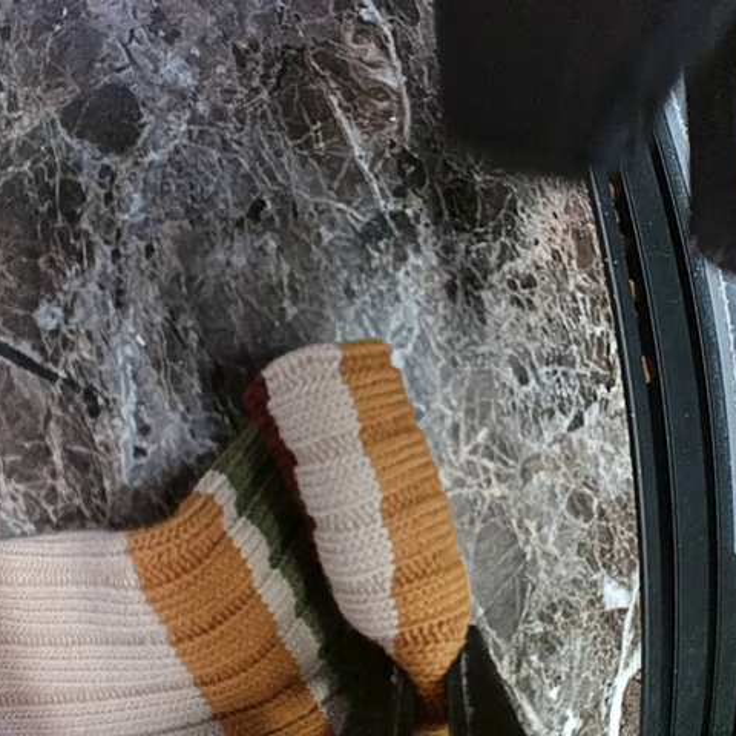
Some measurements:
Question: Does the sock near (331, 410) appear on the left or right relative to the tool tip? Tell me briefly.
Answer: From what I can see, left.

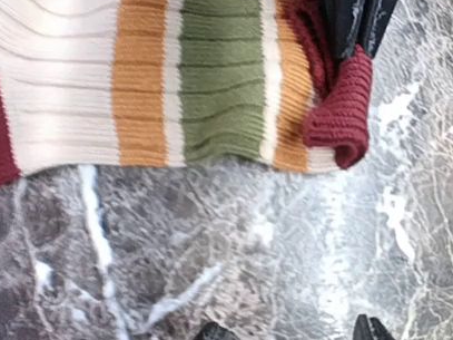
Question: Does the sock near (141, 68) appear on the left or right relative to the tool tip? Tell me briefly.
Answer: From what I can see, left.

